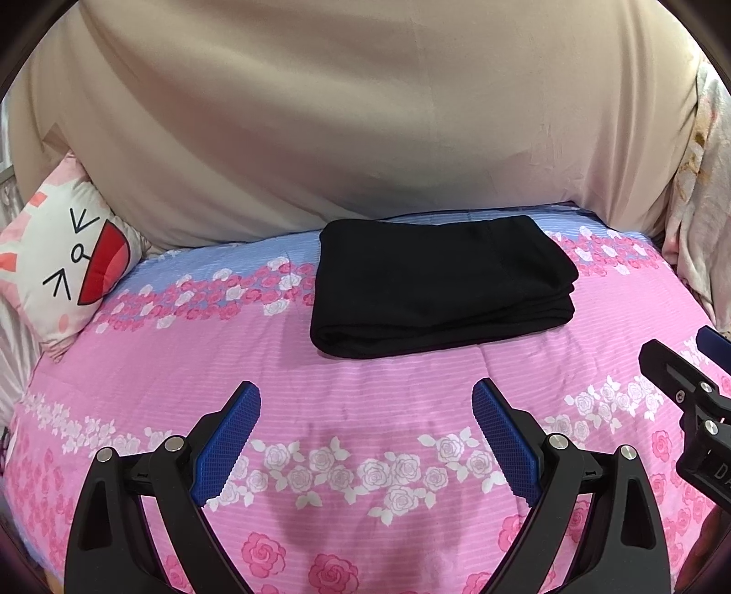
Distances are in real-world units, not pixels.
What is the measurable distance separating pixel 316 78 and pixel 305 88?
1.9cm

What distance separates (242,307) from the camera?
1.182ft

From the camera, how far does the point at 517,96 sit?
0.261 metres

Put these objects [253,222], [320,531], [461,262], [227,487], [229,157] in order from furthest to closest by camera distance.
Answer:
[253,222] → [229,157] → [461,262] → [227,487] → [320,531]

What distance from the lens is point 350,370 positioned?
0.892ft

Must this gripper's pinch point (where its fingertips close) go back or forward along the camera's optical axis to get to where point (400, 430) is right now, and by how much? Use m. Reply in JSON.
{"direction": "forward", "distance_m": 0.090}

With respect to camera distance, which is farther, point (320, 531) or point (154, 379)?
point (154, 379)

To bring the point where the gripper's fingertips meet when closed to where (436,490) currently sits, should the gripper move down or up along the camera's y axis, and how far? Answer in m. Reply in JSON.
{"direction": "down", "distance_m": 0.104}

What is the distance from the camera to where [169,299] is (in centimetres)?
39.8

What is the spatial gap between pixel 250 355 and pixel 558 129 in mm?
529

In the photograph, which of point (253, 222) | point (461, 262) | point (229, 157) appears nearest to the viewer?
point (461, 262)

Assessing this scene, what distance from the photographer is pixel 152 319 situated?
36.1 cm

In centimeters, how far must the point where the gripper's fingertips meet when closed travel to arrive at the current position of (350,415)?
12.2

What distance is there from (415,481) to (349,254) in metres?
0.251

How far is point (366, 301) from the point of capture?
0.272 meters

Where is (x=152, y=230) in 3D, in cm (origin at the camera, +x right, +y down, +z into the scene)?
(-45.8, -16.0, 46.0)

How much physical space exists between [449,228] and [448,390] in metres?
0.233

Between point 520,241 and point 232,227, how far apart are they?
0.470 m

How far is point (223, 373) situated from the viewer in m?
0.276

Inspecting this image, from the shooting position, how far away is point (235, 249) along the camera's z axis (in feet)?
1.605

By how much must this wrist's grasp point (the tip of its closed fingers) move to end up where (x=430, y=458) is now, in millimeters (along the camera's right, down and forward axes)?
(50, 86, 68)

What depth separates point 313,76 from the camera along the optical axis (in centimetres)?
24.8

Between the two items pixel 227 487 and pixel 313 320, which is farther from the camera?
pixel 313 320

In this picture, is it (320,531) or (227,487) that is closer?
(320,531)

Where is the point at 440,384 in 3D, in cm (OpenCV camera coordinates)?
(6.8, 7.3, 25.1)

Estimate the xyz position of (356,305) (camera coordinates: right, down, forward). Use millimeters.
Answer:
(-11, 0, 268)

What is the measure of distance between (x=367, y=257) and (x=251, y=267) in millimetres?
219
